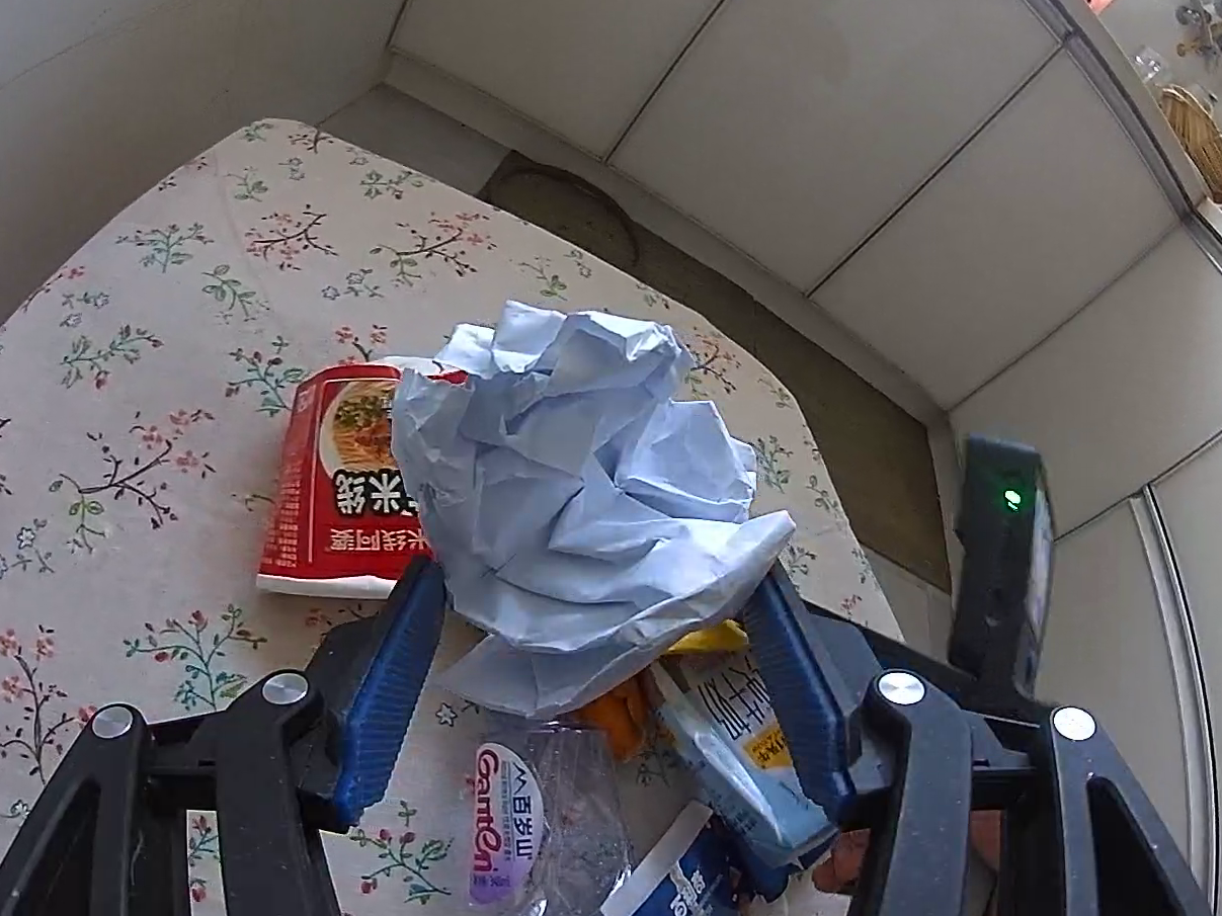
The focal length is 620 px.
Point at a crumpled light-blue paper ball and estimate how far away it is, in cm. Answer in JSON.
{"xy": [578, 481], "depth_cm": 11.0}
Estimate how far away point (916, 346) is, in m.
1.008
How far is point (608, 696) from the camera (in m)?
0.247
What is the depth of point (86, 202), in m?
0.368
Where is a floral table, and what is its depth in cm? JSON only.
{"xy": [91, 379], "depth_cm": 21.2}
